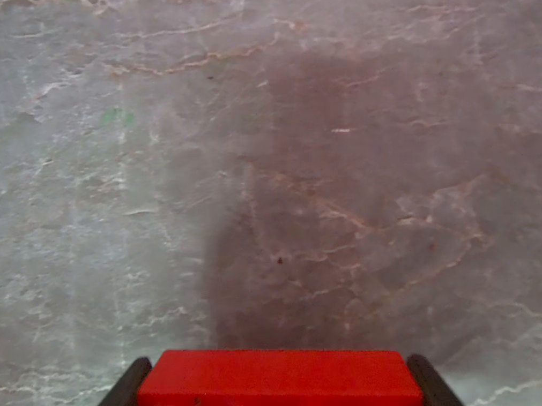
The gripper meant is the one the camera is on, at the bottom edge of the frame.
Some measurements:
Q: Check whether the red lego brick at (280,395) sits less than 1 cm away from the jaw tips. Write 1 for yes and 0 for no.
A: 0
